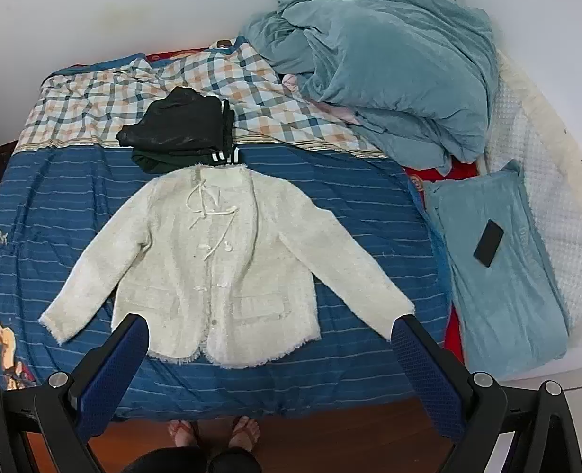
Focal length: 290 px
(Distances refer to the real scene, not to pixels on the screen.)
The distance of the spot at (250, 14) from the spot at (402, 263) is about 1077mm.
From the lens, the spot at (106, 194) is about 676mm away.
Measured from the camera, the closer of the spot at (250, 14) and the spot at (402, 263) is the spot at (402, 263).
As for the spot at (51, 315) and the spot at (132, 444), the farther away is the spot at (132, 444).
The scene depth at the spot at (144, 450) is 715mm.
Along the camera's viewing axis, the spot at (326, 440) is 845mm out.
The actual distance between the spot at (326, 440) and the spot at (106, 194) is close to 1058mm.
